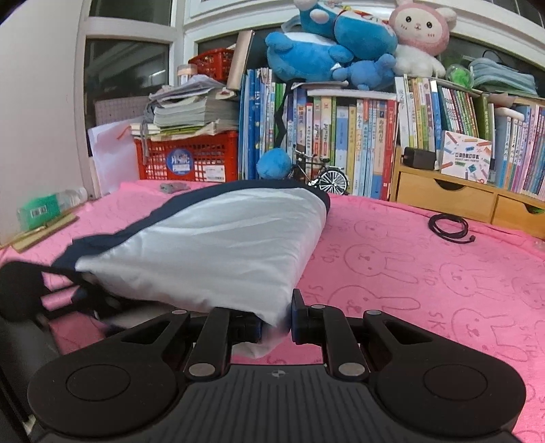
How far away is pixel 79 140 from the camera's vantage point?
0.501 m

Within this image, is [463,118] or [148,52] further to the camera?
[148,52]

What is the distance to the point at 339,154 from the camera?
1.843 ft

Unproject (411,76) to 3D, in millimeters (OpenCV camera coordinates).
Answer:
(310, -369, 439)

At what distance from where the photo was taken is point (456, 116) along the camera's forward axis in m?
0.430

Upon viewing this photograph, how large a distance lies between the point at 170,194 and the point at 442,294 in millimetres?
578

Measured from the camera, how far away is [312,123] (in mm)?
542

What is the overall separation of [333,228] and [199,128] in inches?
14.70

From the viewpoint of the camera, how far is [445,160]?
43.5cm

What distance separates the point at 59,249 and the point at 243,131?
0.474 meters

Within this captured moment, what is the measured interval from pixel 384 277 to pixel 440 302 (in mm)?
77

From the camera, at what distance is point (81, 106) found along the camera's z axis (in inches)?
18.76

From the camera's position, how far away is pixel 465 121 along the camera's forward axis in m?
0.423

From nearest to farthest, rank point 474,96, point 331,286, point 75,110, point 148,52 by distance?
point 331,286 < point 474,96 < point 75,110 < point 148,52

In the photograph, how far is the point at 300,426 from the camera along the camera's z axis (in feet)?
0.132

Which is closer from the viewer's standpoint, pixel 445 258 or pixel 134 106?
pixel 445 258

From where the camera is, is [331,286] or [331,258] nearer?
[331,286]

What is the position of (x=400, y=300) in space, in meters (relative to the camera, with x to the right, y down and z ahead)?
(0.134, 0.069, 0.248)

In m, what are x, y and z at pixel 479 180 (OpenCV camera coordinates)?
(0.434, -0.121, 0.408)

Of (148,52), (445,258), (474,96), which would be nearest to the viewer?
(445,258)

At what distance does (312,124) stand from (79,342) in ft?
1.906

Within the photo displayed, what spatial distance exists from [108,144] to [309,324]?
77.1 centimetres

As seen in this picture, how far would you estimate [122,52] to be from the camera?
540mm
